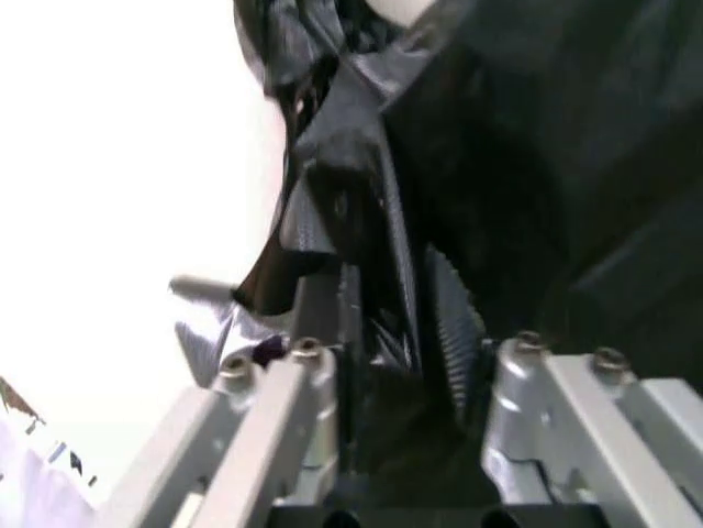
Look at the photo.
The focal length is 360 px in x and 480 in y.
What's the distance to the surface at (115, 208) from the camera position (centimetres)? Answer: 28.0
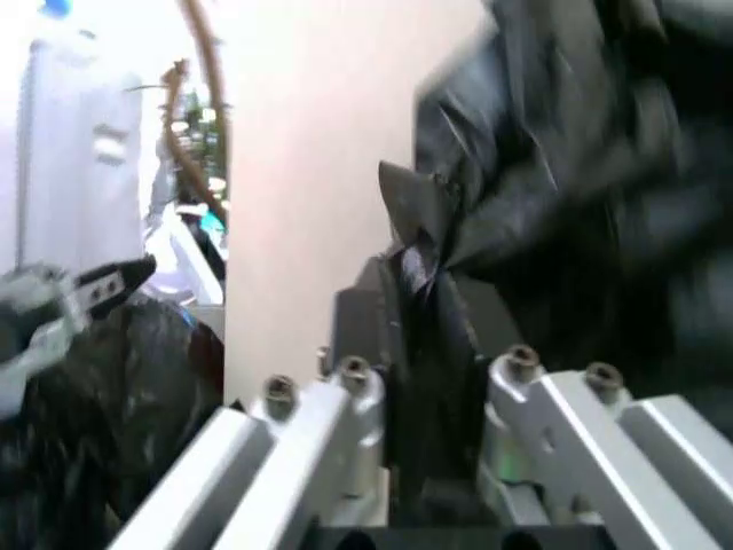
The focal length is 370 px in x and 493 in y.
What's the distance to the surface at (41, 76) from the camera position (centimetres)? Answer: 93.9
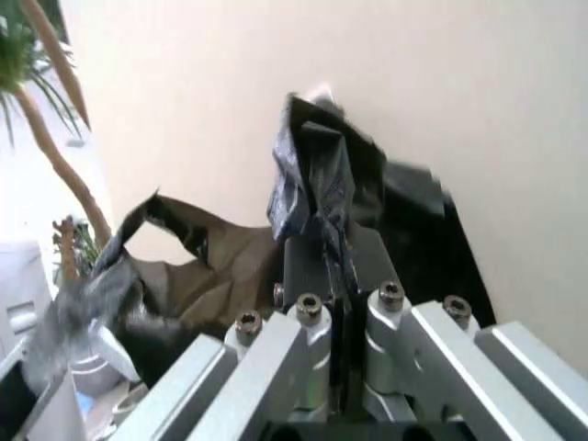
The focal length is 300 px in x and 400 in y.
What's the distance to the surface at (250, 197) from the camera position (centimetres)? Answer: 57.2
